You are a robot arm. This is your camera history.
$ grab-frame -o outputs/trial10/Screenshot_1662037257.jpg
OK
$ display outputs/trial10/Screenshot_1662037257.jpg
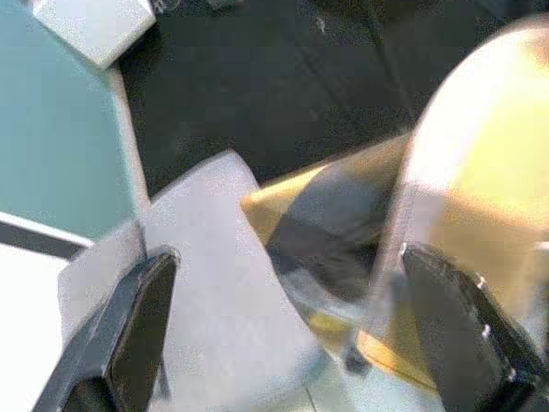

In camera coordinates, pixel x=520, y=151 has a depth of 10.1 centimeters.
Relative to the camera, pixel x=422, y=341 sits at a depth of 9.7 centimeters.
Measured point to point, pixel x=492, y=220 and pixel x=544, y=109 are 3.2 centimeters apart.
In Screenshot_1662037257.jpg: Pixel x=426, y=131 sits 11.3 centimeters from the camera.
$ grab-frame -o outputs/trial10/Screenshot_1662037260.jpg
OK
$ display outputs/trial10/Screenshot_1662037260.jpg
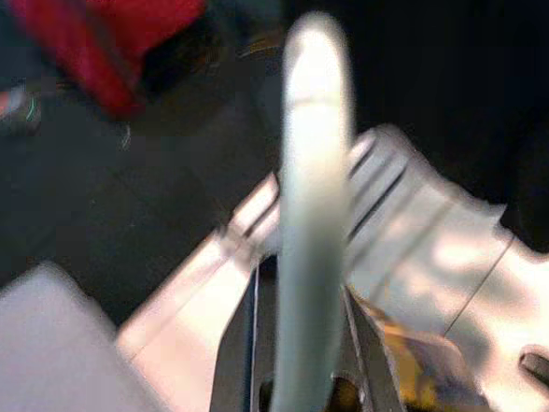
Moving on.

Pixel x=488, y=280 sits 90.8 centimeters from the camera.
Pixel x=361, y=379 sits 7.0 centimeters from the camera.
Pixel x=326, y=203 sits 6.4 centimeters from the camera.
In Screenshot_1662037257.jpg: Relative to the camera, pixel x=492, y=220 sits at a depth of 10.5 centimeters.
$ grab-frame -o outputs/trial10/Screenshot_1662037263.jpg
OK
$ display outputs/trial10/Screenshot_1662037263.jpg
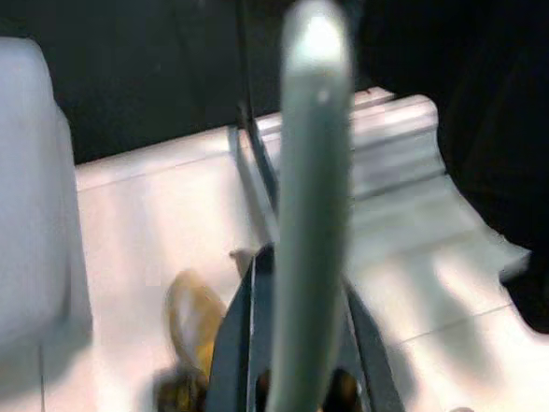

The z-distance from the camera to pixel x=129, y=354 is 76.5 centimeters.
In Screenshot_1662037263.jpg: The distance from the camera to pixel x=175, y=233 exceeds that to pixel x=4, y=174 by 28.4 centimeters.
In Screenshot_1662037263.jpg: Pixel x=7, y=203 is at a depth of 55.7 centimeters.
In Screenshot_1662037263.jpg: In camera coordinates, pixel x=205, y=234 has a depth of 86.8 centimeters.
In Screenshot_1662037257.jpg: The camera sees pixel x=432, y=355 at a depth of 9.2 centimeters.
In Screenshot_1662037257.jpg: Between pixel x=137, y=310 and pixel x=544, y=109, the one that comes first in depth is pixel x=137, y=310.
